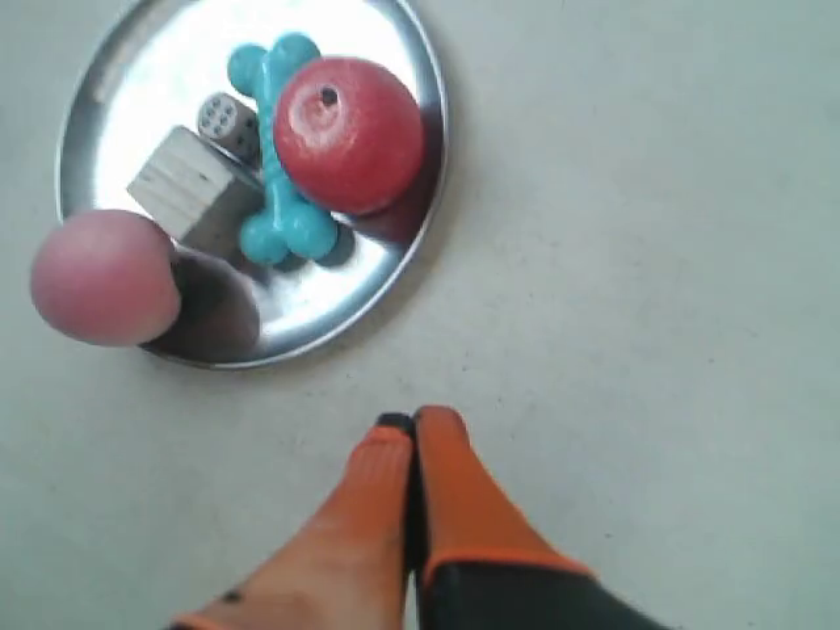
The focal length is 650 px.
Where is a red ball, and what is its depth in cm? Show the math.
Location: (348, 124)
Edge pixels: (349, 58), (349, 213)
Size in the image = 213 − 58 = 155 px
True size ≈ 7.8 cm
Distance from the camera = focal length × true size / size in the image = 650 × 7.8 / 155 = 32.7 cm
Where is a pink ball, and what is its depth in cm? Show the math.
Location: (103, 288)
Edge pixels: (105, 210), (105, 344)
Size in the image = 344 − 210 = 134 px
True size ≈ 7.4 cm
Distance from the camera = focal length × true size / size in the image = 650 × 7.4 / 134 = 35.9 cm
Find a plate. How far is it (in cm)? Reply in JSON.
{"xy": [250, 315], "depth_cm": 39.2}
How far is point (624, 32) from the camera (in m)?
0.36
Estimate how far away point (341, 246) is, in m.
0.38
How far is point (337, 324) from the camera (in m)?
0.37
